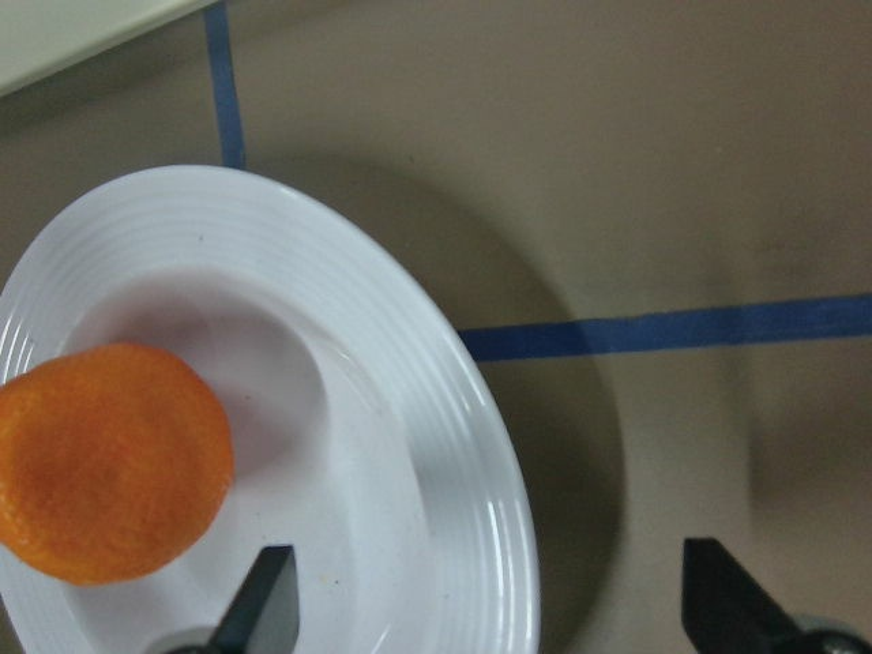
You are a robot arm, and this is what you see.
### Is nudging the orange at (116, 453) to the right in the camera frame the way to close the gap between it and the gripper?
yes

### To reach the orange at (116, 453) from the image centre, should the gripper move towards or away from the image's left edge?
towards

